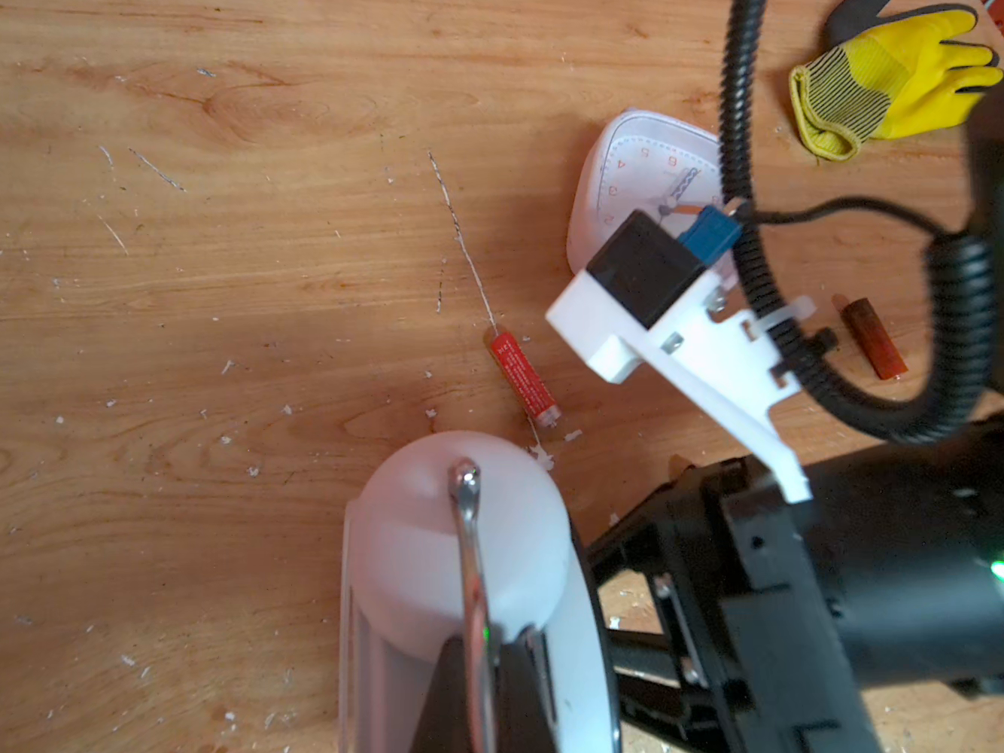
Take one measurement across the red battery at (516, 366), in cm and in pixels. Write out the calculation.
Real size ≈ 5.3 cm
Edges: (495, 328), (551, 427)
Size in pixels = √((551 - 495)² + (427 - 328)²) = 114 px
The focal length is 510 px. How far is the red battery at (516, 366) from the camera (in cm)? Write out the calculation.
Distance = focal length × real size / size in pixels = 510 × 5.3 / 114 = 23.7 cm
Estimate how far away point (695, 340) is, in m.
0.153
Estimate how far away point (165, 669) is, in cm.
18.8
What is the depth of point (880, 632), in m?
0.123
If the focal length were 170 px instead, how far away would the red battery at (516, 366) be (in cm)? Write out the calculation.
Distance = focal length × real size / size in pixels = 170 × 5.3 / 114 = 7.9 cm
